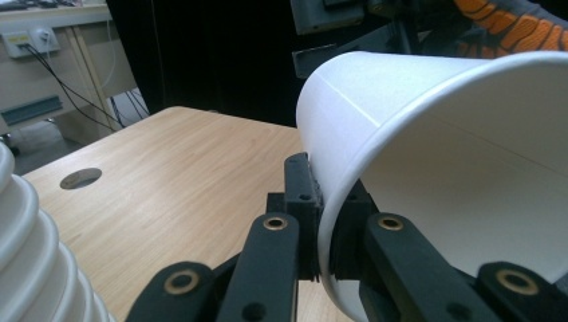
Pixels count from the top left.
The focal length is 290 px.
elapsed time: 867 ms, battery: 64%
From where this photo was taken, how far away is the paper cup at x=434, y=141? Give it in centimeters. Reply in plain English. -> I'd say 16.1 cm.
Tell me the distance from the viewpoint to the spot at pixel x=256, y=78. Give it in centimeters. Reply in plain English. -> It's roughly 122.2 cm from the lens.
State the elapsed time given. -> 867 ms
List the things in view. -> White cup, black gripper, wooden table, stacked white rims, cables, orange-and-black patterned item
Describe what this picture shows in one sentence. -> A black gripper pinches the rim of a white paper cup above a light wooden table, with a stack of white ribbed rims at the left edge.
